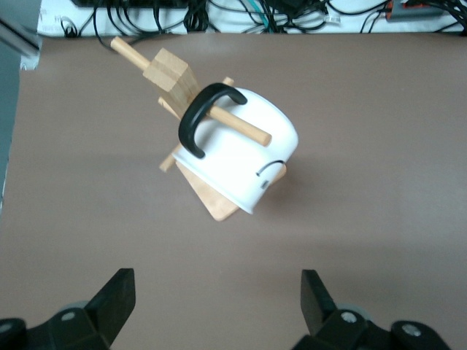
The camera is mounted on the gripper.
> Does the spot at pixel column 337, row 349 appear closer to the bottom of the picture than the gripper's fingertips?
Yes.
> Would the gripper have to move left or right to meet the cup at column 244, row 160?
Hmm, right.
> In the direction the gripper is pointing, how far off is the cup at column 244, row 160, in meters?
Around 0.078 m to go.
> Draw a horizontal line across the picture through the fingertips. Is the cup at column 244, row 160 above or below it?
The cup at column 244, row 160 appears above the fingertips in the picture.
